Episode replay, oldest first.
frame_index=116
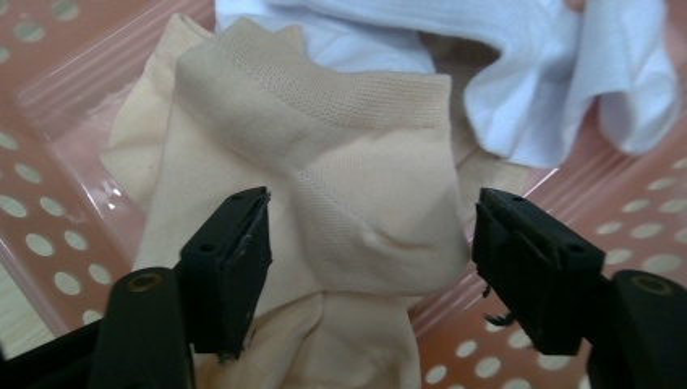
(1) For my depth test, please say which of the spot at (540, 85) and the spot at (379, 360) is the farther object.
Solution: The spot at (540, 85).
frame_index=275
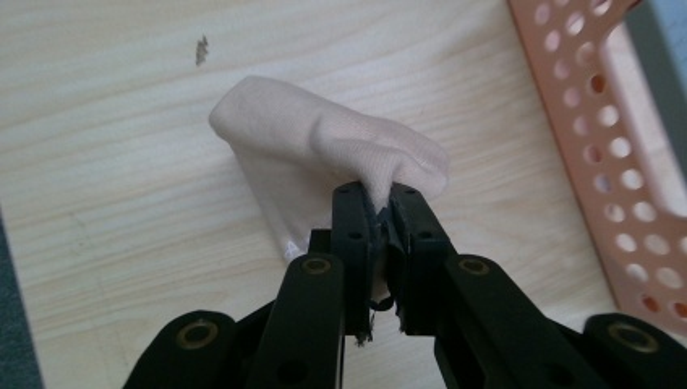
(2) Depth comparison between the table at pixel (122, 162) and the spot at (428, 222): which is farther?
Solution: The table at pixel (122, 162).
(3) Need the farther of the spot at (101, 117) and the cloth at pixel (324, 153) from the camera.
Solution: The spot at (101, 117).
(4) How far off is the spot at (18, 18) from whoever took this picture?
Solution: ~17.7 cm.
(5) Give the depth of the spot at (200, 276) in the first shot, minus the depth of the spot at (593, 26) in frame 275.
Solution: -8.4 cm.
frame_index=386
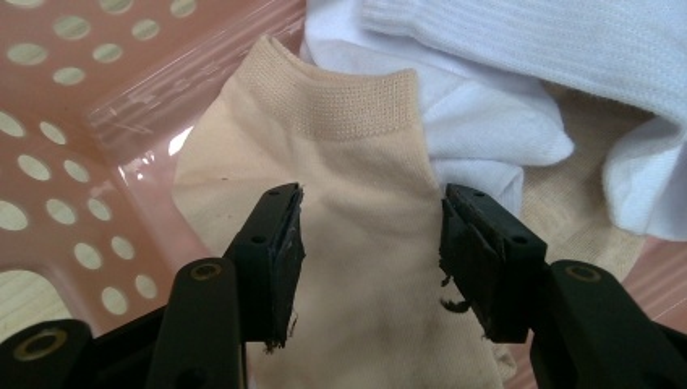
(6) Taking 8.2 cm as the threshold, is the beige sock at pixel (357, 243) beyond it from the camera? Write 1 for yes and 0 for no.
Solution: 1
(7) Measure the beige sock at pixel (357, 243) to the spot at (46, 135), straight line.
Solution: ~10.7 cm.
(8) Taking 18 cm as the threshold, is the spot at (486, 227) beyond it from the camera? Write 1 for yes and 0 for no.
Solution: 0
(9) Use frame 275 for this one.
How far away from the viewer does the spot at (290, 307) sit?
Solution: ~6.1 cm.
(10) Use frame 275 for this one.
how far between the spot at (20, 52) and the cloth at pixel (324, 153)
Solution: ~17.1 cm.
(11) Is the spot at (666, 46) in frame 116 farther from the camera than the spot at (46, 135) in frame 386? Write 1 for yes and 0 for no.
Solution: 1
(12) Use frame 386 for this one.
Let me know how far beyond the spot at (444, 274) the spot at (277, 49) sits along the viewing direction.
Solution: ~2.6 cm.
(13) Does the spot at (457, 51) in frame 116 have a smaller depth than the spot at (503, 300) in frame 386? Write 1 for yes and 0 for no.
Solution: 0
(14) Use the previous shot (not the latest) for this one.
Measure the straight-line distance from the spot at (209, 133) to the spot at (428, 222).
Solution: ~13.3 cm.
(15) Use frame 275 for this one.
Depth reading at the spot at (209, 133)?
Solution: ~17.9 cm.
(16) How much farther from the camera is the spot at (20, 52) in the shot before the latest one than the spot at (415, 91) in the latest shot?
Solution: 7.1 cm.
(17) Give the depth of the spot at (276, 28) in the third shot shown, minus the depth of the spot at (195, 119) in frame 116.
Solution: 2.6 cm.
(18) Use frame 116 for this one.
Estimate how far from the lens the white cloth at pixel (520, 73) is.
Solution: ~12.6 cm.
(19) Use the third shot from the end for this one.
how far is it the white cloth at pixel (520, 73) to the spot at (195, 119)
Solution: ~11.3 cm.
